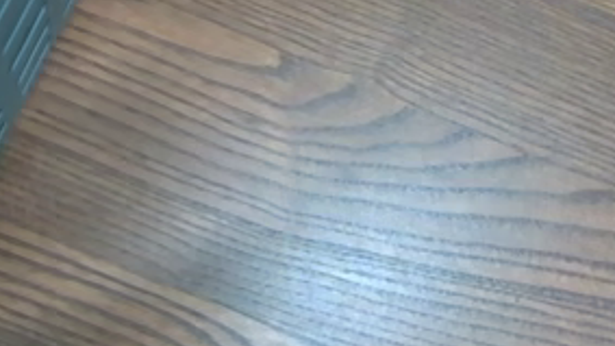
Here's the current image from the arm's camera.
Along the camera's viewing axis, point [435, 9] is 36.2 centimeters out.
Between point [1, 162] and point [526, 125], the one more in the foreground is point [1, 162].
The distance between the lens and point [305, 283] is 33.0 centimeters.
